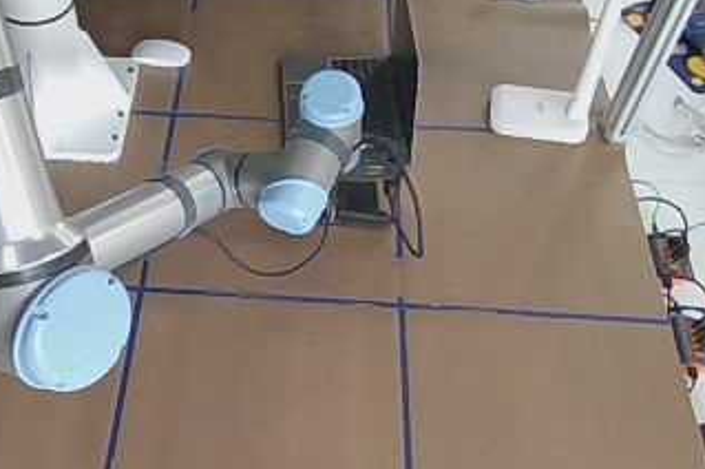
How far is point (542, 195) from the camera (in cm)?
137.5
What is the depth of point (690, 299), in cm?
136.8
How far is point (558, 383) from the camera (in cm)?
116.2
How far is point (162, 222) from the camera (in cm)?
97.1
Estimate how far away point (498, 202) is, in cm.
136.1
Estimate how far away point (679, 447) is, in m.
1.102
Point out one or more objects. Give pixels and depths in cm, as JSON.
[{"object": "white computer mouse", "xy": [155, 51], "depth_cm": 155.5}, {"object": "metal reacher grabber stick", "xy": [686, 124], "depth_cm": 162.2}]
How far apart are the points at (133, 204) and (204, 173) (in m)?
0.116
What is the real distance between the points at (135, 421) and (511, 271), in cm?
62.6
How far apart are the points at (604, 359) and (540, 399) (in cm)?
12.4
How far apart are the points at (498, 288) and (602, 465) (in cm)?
31.0
